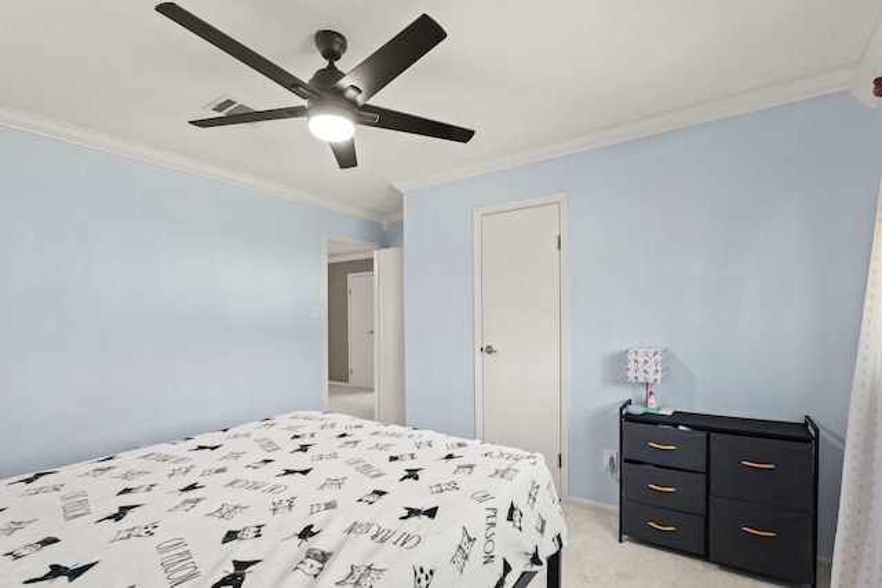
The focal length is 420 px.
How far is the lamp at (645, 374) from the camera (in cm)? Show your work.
Endpoints: (647, 347), (647, 409)
True size ≈ 36.2 cm
Apparent size = 409 - 347 = 62 px
Distance from the camera = focal length × true size / apparent size = 420 × 36.2 / 62 = 245.2 cm
